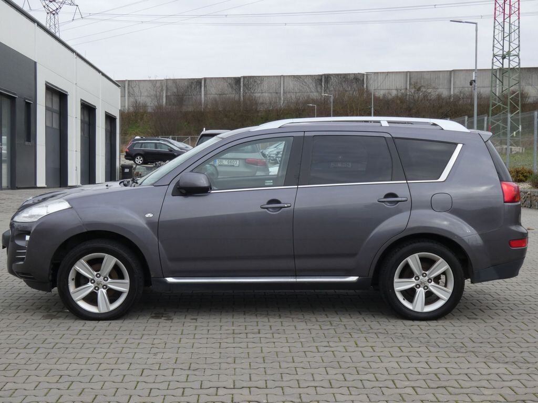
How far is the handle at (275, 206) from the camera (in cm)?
671.5
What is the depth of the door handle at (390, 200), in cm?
671.5
